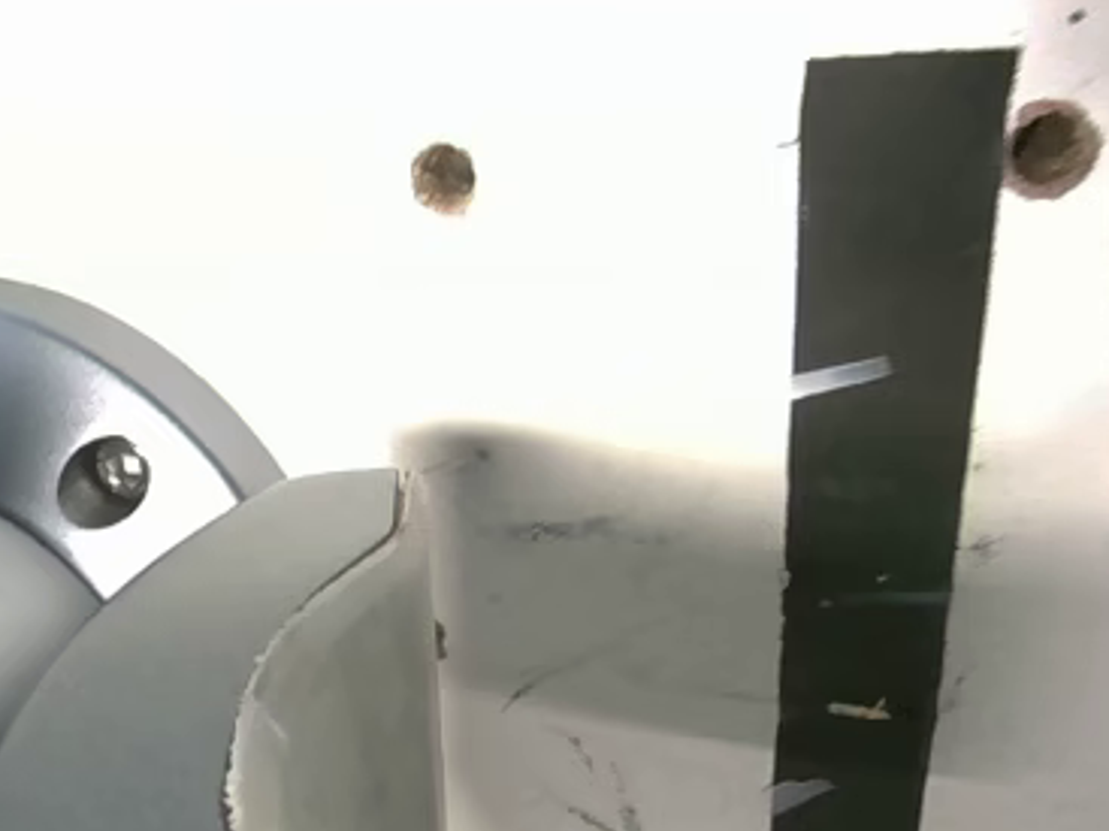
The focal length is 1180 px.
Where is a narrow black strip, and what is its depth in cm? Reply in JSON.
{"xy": [895, 131], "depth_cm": 12.3}
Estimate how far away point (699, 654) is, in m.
0.17
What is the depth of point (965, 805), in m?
0.16
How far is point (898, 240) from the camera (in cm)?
12.8
